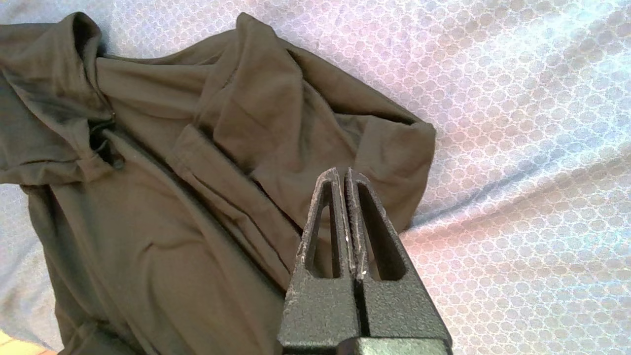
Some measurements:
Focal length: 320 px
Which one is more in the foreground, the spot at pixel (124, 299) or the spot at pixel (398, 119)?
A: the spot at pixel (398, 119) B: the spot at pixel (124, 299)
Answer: A
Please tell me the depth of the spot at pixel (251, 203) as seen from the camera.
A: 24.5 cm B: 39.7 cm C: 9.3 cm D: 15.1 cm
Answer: A
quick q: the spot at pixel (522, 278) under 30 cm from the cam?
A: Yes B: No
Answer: A
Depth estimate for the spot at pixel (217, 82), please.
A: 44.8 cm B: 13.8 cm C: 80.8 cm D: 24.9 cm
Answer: D
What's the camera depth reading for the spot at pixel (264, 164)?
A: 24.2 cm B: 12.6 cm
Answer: A
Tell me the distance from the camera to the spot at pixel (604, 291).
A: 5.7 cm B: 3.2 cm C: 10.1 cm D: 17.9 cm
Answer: D
